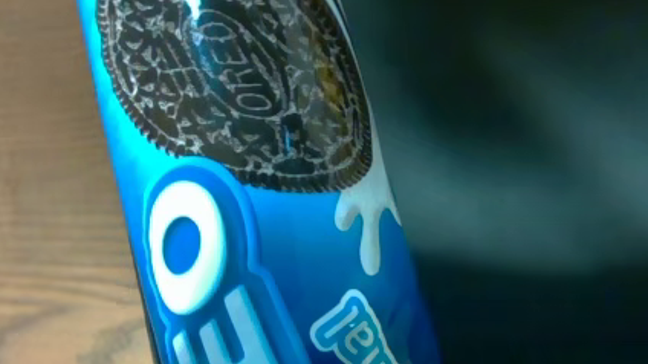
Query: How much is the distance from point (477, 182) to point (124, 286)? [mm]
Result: approx. 183 millimeters
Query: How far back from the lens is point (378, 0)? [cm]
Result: approx. 20 centimeters
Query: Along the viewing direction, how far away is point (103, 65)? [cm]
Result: approx. 7 centimeters
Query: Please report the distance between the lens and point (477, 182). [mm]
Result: approx. 201 millimeters
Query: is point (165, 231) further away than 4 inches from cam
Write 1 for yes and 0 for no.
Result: 0
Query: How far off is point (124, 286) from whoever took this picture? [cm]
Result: approx. 25 centimeters
